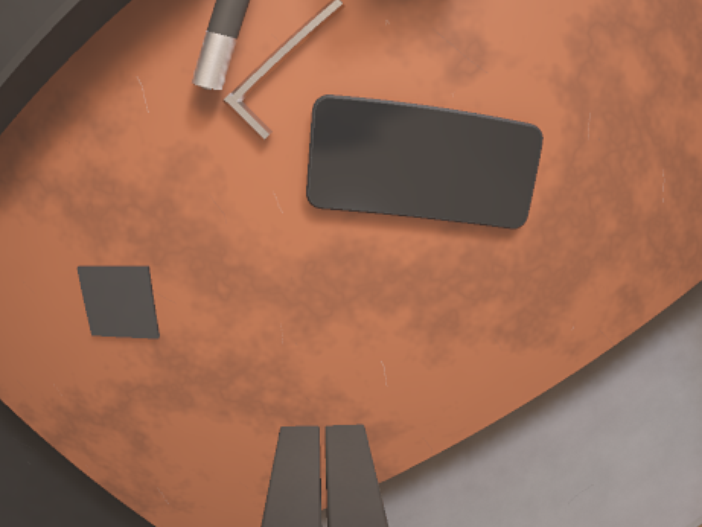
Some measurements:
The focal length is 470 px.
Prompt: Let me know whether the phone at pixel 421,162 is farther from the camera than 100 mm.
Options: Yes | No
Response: Yes

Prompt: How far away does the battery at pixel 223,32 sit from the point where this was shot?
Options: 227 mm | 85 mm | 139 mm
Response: 227 mm

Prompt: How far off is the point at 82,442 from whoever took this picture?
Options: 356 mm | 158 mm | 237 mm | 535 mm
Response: 356 mm

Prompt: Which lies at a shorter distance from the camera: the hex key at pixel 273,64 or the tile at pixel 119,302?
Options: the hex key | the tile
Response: the hex key

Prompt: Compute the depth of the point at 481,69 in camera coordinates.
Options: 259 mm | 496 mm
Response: 259 mm

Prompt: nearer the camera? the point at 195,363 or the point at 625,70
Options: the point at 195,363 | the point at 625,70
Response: the point at 625,70

